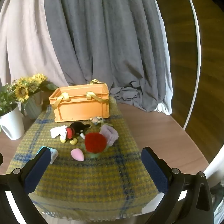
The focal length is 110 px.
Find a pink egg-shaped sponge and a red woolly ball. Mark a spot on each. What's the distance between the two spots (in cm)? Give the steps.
Pink egg-shaped sponge: at (77, 154), depth: about 34.1 cm
Red woolly ball: at (95, 142), depth: about 35.1 cm
Gap in the image plane: about 7.1 cm
Depth gap = 35.1 - 34.1 = 1.0 cm
Distance = sqrt(gap in the image plane^2 + depth gap^2) = sqrt(7.1^2 + 1.0^2) = 7.2 cm
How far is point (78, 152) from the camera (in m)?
0.343
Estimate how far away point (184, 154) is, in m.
0.314
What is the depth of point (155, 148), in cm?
36.8
